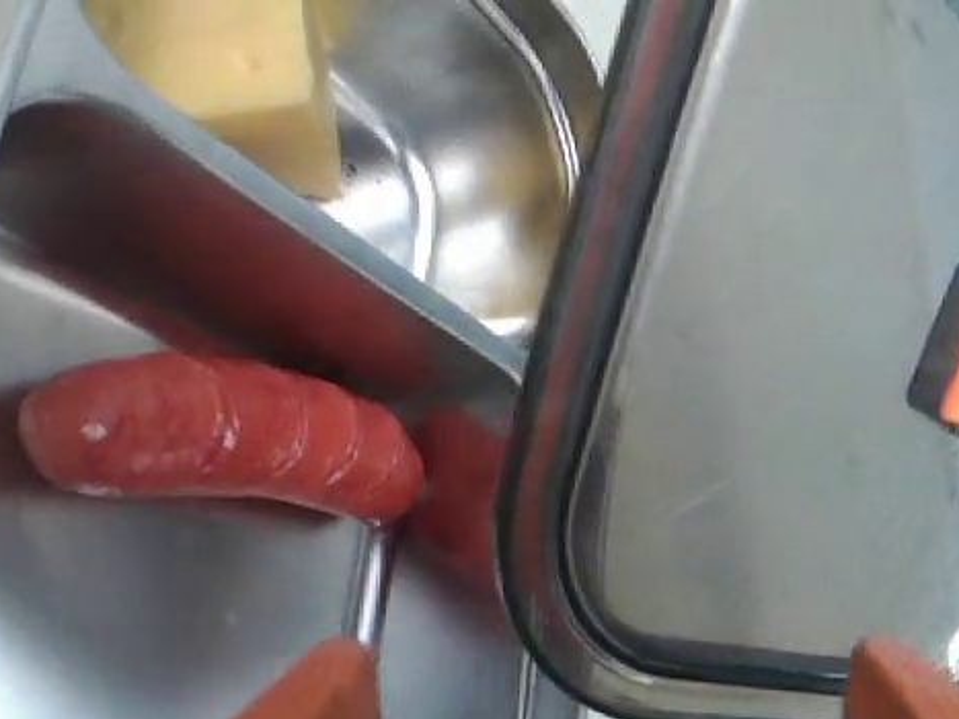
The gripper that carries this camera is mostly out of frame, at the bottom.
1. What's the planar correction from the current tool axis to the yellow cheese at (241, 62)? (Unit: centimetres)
left by 7.3cm, then up by 7.2cm
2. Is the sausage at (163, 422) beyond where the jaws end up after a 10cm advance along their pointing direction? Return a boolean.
false
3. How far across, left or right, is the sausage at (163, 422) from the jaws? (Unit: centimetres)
left by 8.5cm
